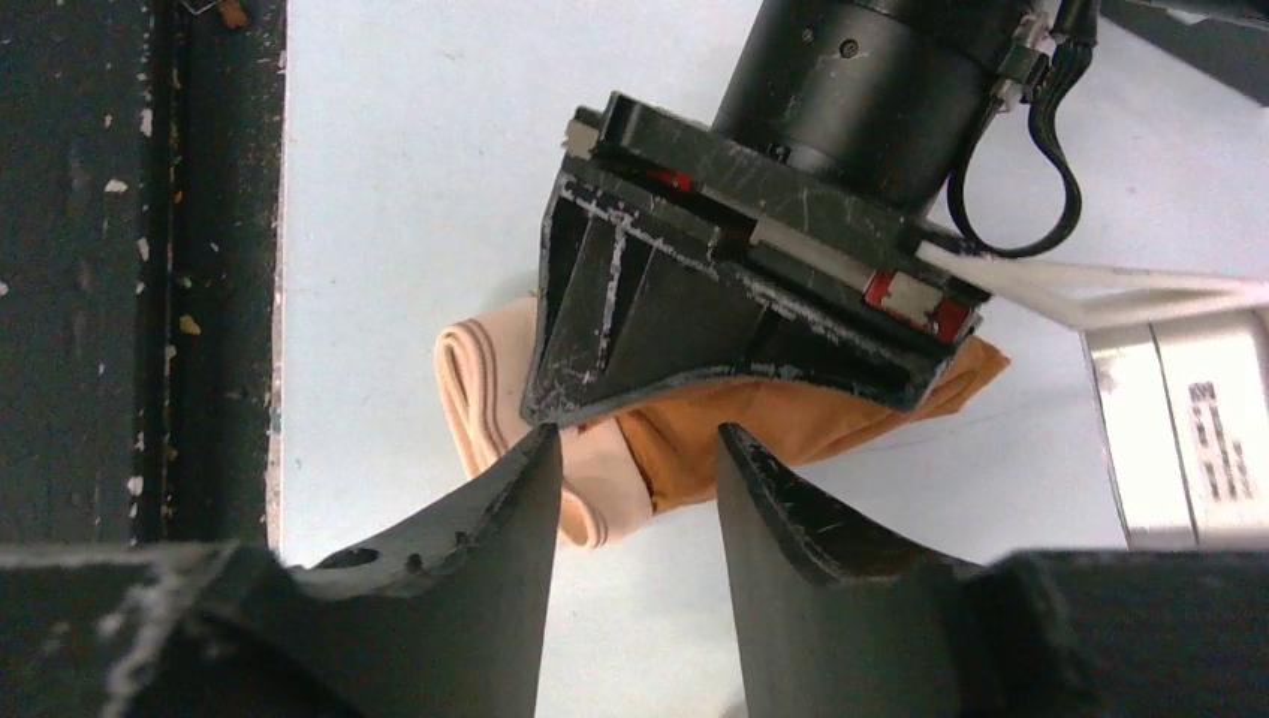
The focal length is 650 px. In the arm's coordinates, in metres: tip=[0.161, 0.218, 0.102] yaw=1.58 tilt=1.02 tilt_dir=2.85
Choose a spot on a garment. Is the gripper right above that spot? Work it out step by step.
Garment: at (641, 452)
Where the gripper would land: (529, 424)
Error right in the picture ≈ 0.035 m
Error up in the picture ≈ -0.010 m
Picture right, in the arm's axes = (cos(yaw), sin(yaw)) = (cos(1.58), sin(1.58)) = (-0.009, 1.000)
Picture up, in the arm's axes = (-sin(yaw), cos(yaw)) = (-1.000, -0.009)
Move = error right × picture right + error up × picture up = 0.035 × (-0.009, 1.000) + (-0.010) × (-1.000, -0.009) = (0.010, 0.035) m
Target = tip + move = (0.161, 0.218) + (0.010, 0.035) = (0.171, 0.253) m
Distance to move = √(0.010² + 0.035²) = 0.036 m
Lined up (within 0.02 m)? 0.036 ≥ 0.02, so no
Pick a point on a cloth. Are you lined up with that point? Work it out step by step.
Cloth: at (487, 343)
Where the gripper would land: (529, 424)
Error right in the picture ≈ -0.023 m
Error up in the picture ≈ 0.024 m
Picture right, in the arm's axes = (cos(yaw), sin(yaw)) = (cos(1.58), sin(1.58)) = (-0.009, 1.000)
Picture up, in the arm's axes = (-sin(yaw), cos(yaw)) = (-1.000, -0.009)
Move = error right × picture right + error up × picture up = -0.023 × (-0.009, 1.000) + 0.024 × (-1.000, -0.009) = (-0.024, -0.023) m
Target = tip + move = (0.161, 0.218) + (-0.024, -0.023) = (0.137, 0.195) m
Distance to move = √((-0.024)² + (-0.023)²) = 0.033 m
Lined up (within 0.02 m)? 0.033 ≥ 0.02, so no
